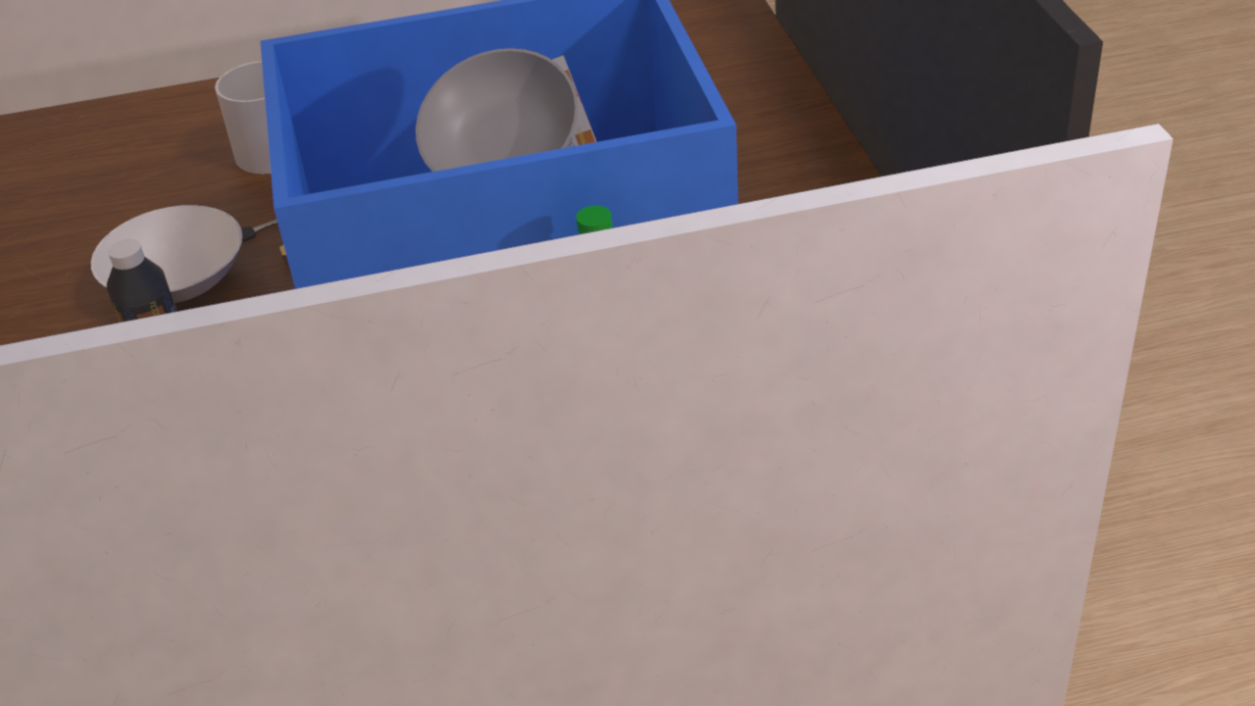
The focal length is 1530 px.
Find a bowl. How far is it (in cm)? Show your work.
Location: (496, 110)
Edge pixels: (416, 119), (575, 90)
Size in pixels = √((575 - 416)² + (119 - 90)²) = 162 px
Real size ≈ 15.0 cm
Depth = focal length · real size / size in pixels = 1530 · 15.0 / 162 = 141.7 cm
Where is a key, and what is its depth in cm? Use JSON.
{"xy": [252, 231], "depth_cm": 163.0}
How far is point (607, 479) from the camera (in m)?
1.12
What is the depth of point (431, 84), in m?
1.56
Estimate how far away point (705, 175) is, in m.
1.35
